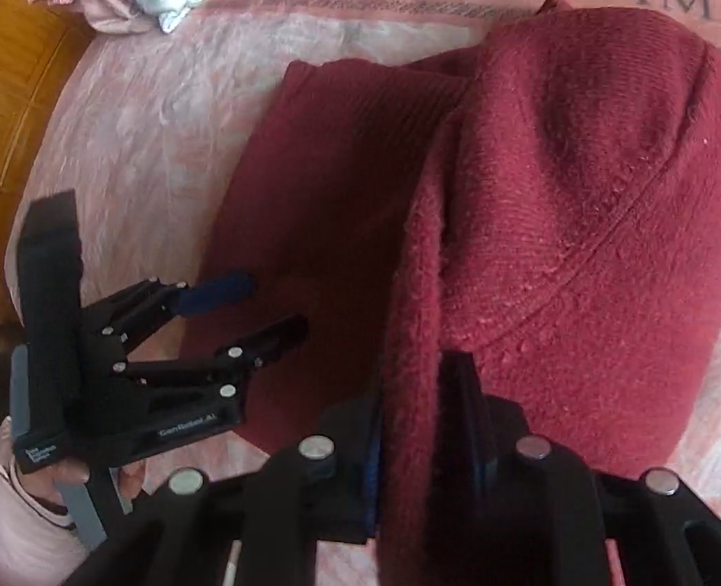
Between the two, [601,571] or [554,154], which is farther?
[554,154]

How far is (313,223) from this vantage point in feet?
0.858

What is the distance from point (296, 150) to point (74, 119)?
0.631 metres

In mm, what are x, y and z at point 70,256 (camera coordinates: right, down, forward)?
(-109, -11, 131)

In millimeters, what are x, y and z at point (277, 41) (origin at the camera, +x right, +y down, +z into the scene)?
(-88, -237, 352)

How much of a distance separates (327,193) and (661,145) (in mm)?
194

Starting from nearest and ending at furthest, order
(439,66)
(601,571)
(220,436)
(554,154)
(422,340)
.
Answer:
(601,571) < (422,340) < (554,154) < (439,66) < (220,436)

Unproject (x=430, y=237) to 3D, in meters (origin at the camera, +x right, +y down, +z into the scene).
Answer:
(0.020, -0.016, 0.120)

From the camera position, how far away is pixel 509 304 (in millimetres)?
115

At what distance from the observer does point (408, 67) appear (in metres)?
0.264

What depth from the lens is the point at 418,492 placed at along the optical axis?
0.084 meters

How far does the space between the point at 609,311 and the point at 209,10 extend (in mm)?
576

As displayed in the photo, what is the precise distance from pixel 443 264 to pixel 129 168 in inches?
18.25

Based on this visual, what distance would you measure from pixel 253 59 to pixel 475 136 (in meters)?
0.324

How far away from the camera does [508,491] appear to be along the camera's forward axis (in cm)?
6.5

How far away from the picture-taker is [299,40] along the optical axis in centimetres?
33.9

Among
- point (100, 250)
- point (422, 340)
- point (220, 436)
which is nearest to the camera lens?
point (422, 340)

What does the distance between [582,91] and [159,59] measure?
0.574 m

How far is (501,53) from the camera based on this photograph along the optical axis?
0.140 meters

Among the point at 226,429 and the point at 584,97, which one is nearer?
the point at 584,97

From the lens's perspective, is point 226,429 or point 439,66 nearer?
point 226,429

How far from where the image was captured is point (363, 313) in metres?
0.234

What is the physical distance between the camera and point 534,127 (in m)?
0.129
